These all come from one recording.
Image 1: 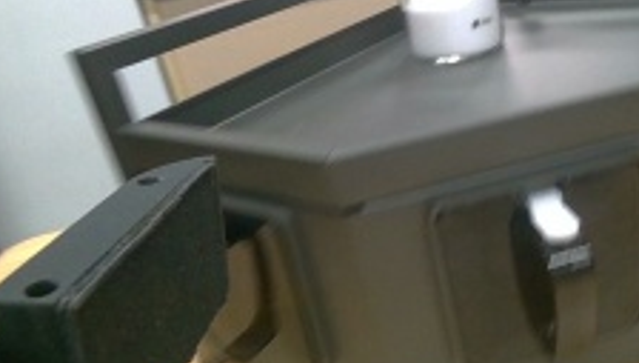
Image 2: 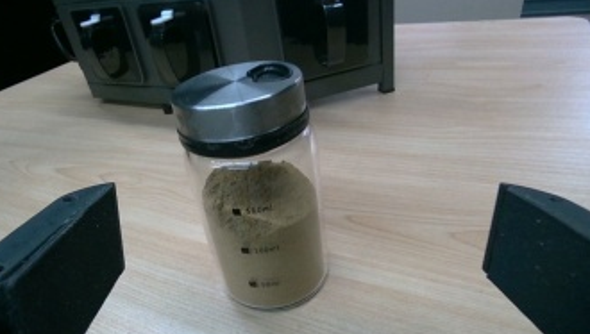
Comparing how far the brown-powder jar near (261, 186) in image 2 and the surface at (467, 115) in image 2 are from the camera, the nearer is the brown-powder jar near (261, 186) in image 2.
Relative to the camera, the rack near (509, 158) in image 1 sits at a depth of 7.2 inches.
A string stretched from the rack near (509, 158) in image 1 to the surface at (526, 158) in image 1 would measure 0.2 inches.
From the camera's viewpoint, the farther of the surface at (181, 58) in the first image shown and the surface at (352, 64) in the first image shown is the surface at (181, 58) in the first image shown.
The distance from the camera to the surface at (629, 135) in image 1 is 7.1 inches.
